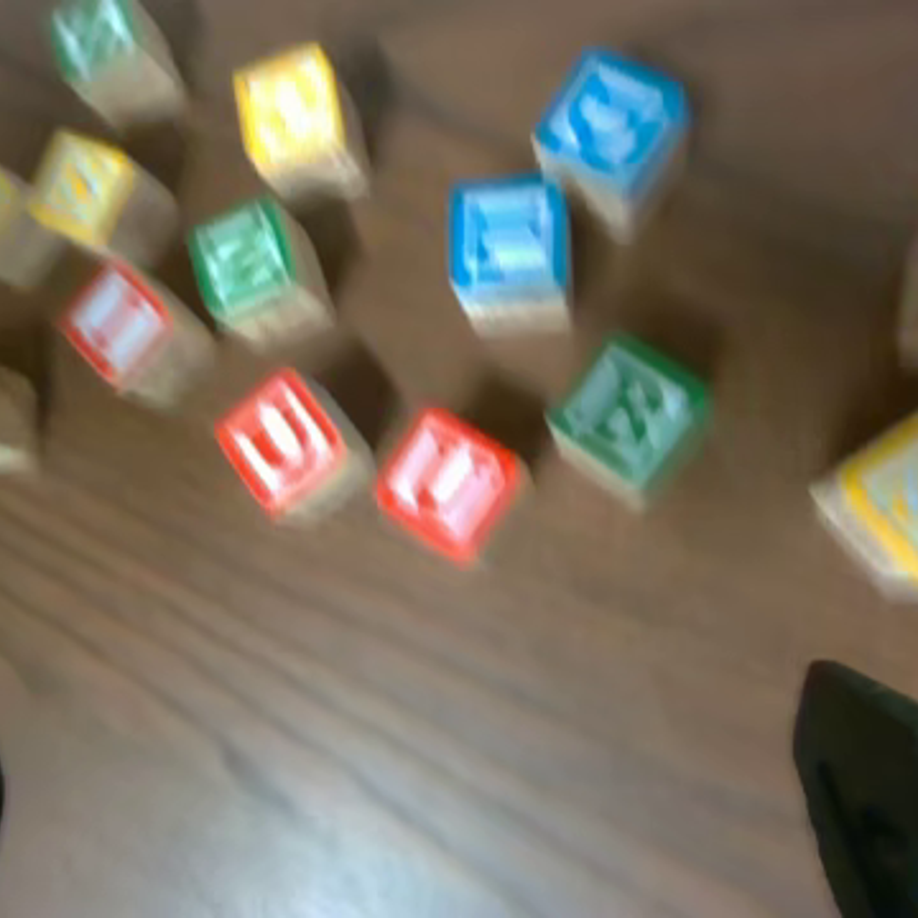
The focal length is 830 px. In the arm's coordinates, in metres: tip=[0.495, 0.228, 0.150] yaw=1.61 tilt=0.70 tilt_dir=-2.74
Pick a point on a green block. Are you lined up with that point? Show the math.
Green block: pixel (628, 416)
Where the gripper would land if lowered vertically: (523, 689)
Offset right in the picture ~ 0.033 m
Offset up in the picture ~ 0.069 m
Picture right, in the arm's axes = (cos(yaw), sin(yaw)) = (cos(1.61), sin(1.61)) = (-0.039, 0.999)
Picture up, in the arm's axes = (-sin(yaw), cos(yaw)) = (-0.999, -0.039)
Move = offset right * picture right + offset up * picture up = 0.033 * (-0.039, 0.999) + 0.069 * (-0.999, -0.039) = (-0.070, 0.030) m
Target = tip + move = (0.495, 0.228) + (-0.070, 0.030) = (0.425, 0.258) m
Distance to move = sqrt((-0.070)**2 + 0.030**2) = 0.076 m
Lined up (within 0.02 m)? 0.076 >= 0.02, so no
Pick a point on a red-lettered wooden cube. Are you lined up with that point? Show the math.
Red-lettered wooden cube: pixel (455, 475)
Where the gripper would land if lowered vertically: (523, 689)
Offset right in the picture ~ -0.012 m
Offset up in the picture ~ 0.057 m
Picture right, in the arm's axes = (cos(yaw), sin(yaw)) = (cos(1.61), sin(1.61)) = (-0.039, 0.999)
Picture up, in the arm's axes = (-sin(yaw), cos(yaw)) = (-0.999, -0.039)
Move = offset right * picture right + offset up * picture up = -0.012 * (-0.039, 0.999) + 0.057 * (-0.999, -0.039) = (-0.056, -0.014) m
Target = tip + move = (0.495, 0.228) + (-0.056, -0.014) = (0.439, 0.214) m
Distance to move = sqrt((-0.056)**2 + (-0.014)**2) = 0.058 m
Lined up (within 0.02 m)? 0.058 >= 0.02, so no
